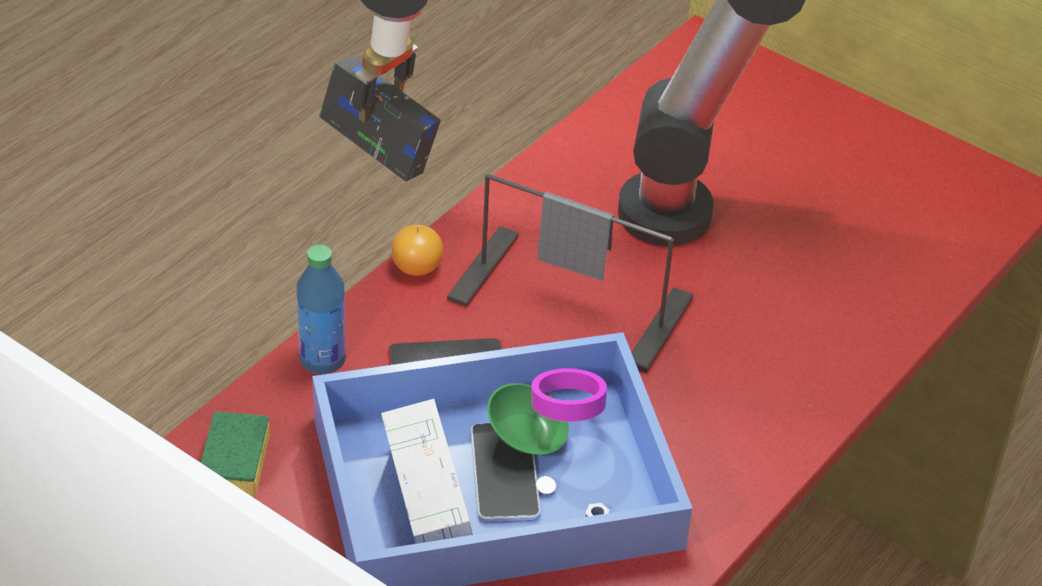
Q1. Tell me the distance from the viewpoint to the sponge seen at 237,448.
1) 2.53 m
2) 5.97 m
3) 9.16 m
4) 3.89 m
A1. 1

Q2. Tell me the distance from the viewpoint to the surface at 426,320.
1) 12.26 m
2) 1.31 m
3) 2.76 m
4) 5.82 m
A2. 3

Q3. Tell me the distance from the viewpoint to the phone seen at 502,478.
1) 1.19 m
2) 5.48 m
3) 2.55 m
4) 11.77 m
A3. 3

Q4. Tell me the distance from the viewpoint to the box seen at 426,473.
1) 3.59 m
2) 2.46 m
A4. 2

Q5. Tell me the distance from the viewpoint to the surface at 459,533.
1) 2.41 m
2) 4.77 m
A5. 1

Q6. Tell me the distance from the viewpoint to the surface at 405,553.
1) 8.11 m
2) 2.37 m
3) 4.39 m
4) 14.98 m
A6. 2

Q7. Find the distance between the surface at 671,295 and the camera.
1) 1.31 m
2) 2.80 m
3) 4.09 m
4) 1.92 m
A7. 2

